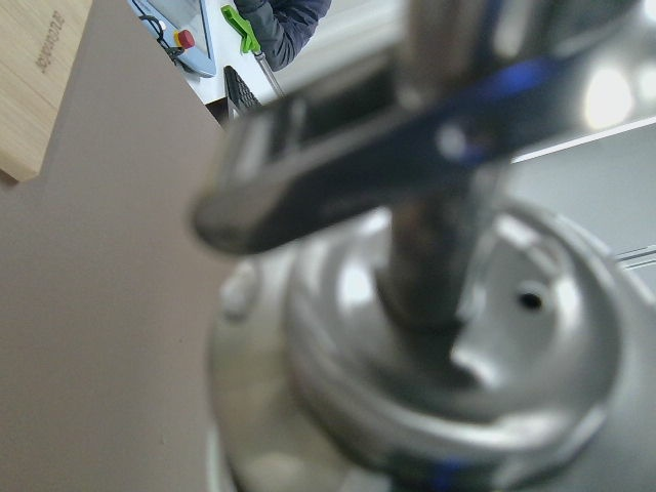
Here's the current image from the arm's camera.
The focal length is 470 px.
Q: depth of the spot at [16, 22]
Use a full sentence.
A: In this image, the depth of the spot at [16, 22] is roughly 0.34 m.
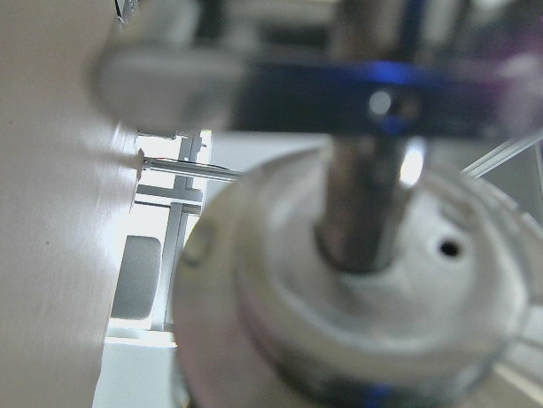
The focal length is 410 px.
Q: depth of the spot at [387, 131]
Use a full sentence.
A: In this image, the depth of the spot at [387, 131] is roughly 0.10 m.
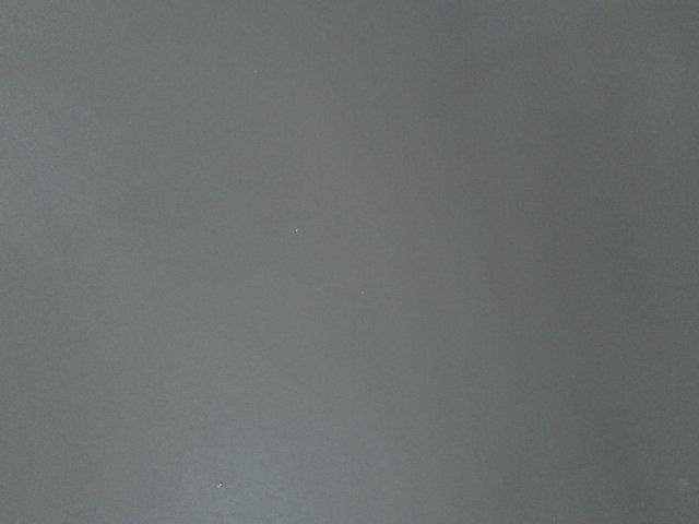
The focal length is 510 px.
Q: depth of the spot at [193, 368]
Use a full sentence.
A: In this image, the depth of the spot at [193, 368] is roughly 0.36 m.
